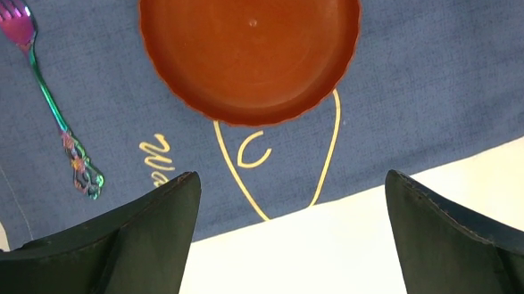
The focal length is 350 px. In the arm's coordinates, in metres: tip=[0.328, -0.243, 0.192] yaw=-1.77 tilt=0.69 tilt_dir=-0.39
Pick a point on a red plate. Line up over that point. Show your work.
Red plate: pixel (250, 4)
Spot straight below the gripper: (266, 123)
Offset right in the picture ≈ -0.010 m
Offset up in the picture ≈ 0.098 m
Picture right, in the arm's axes = (cos(yaw), sin(yaw)) = (cos(-1.77), sin(-1.77)) = (-0.198, -0.980)
Picture up, in the arm's axes = (-sin(yaw), cos(yaw)) = (0.980, -0.198)
Move = offset right × picture right + offset up × picture up = -0.010 × (-0.198, -0.980) + 0.098 × (0.980, -0.198) = (0.098, -0.010) m
New position = tip + move = (0.328, -0.243) + (0.098, -0.010) = (0.426, -0.253) m
Length of the move = √(0.098² + (-0.010)²) = 0.099 m
Lined up to begin with (within 0.02 m)? 0.099 ≥ 0.02, so no
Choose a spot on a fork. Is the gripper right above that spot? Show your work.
Fork: pixel (18, 25)
Spot straight below the gripper: (266, 123)
Offset right in the picture ≈ -0.191 m
Offset up in the picture ≈ 0.082 m
Picture right, in the arm's axes = (cos(yaw), sin(yaw)) = (cos(-1.77), sin(-1.77)) = (-0.198, -0.980)
Picture up, in the arm's axes = (-sin(yaw), cos(yaw)) = (0.980, -0.198)
Move = offset right × picture right + offset up × picture up = -0.191 × (-0.198, -0.980) + 0.082 × (0.980, -0.198) = (0.118, 0.171) m
New position = tip + move = (0.328, -0.243) + (0.118, 0.171) = (0.446, -0.072) m
Length of the move = √(0.118² + 0.171²) = 0.208 m
Lined up (within 0.02 m)? 0.208 ≥ 0.02, so no
